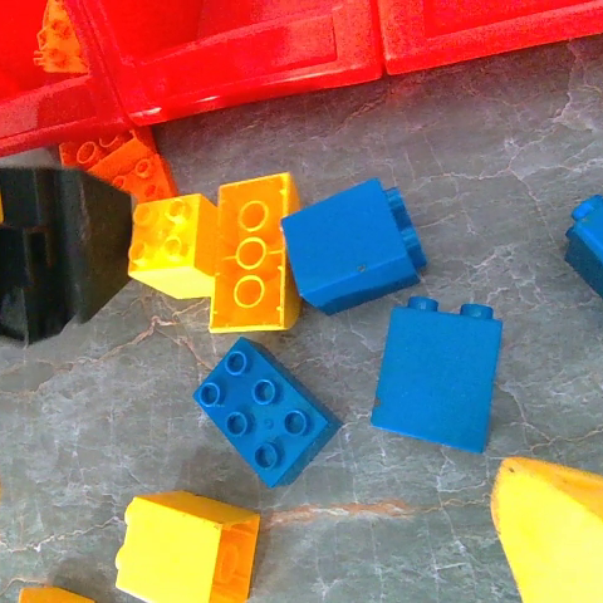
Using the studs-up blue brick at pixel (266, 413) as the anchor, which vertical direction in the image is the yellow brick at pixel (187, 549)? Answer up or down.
Down.
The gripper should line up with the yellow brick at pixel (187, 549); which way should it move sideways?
Left.
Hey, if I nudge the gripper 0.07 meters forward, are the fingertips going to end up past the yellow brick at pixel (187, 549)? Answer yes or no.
Yes.
